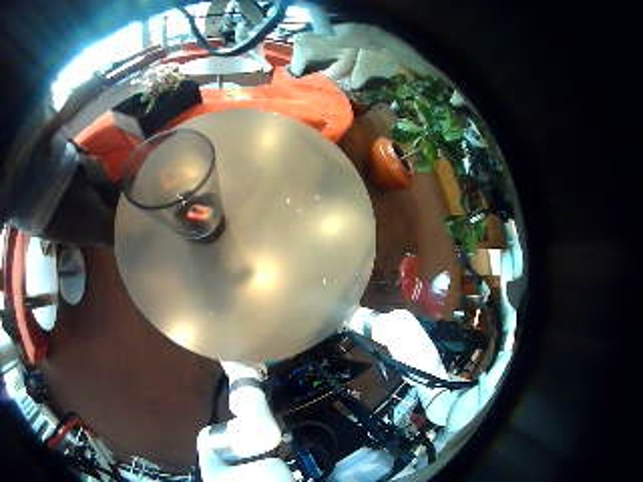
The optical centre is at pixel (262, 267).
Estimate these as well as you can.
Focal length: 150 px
How much deeper does pixel x=199, y=252 sit in the image than pixel x=213, y=203 in mm? No need to be exact. 175 mm
